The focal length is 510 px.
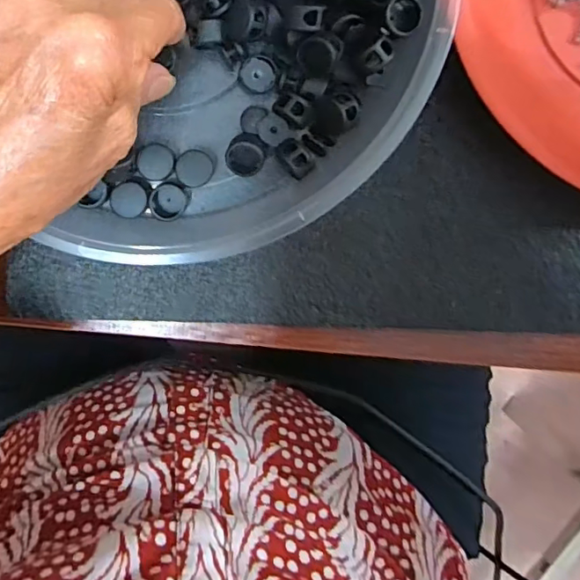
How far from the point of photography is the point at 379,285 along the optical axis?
0.249 m

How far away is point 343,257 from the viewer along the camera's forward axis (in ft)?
0.806

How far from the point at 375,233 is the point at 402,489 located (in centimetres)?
19.0

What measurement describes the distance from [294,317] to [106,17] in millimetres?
158

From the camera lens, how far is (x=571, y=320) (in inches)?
10.34

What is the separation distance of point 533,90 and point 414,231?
7.7cm

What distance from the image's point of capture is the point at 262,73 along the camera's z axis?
208 mm

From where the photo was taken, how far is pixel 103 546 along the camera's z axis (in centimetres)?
24.2

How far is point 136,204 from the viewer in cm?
21.8

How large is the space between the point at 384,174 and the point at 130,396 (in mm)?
210

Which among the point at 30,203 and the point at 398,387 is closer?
the point at 30,203

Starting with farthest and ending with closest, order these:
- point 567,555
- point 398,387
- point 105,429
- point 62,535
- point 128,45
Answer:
point 567,555 > point 398,387 > point 105,429 > point 62,535 > point 128,45

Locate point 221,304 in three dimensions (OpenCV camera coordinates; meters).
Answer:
(-0.034, 0.005, 0.243)

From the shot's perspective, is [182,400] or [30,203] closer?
[30,203]

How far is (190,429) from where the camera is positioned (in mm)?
310

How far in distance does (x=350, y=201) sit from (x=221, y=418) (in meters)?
0.160

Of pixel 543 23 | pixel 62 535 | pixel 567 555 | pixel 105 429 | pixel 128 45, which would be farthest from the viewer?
pixel 567 555

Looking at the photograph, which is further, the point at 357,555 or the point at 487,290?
the point at 357,555

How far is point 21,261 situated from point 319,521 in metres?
0.208

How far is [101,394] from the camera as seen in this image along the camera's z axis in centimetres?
34.0

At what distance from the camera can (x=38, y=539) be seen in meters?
0.281

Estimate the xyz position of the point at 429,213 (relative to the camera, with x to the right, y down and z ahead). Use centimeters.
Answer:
(6.0, -3.8, 24.6)

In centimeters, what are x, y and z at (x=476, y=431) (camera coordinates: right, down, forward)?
(12.7, 9.3, 43.9)
